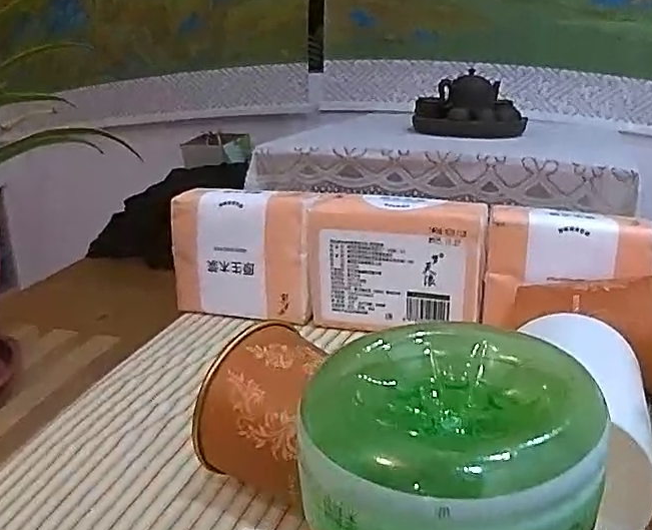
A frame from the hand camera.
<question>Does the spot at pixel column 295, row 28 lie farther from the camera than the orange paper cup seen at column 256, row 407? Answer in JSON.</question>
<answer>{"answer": true}</answer>
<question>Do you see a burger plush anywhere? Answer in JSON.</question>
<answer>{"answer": false}</answer>
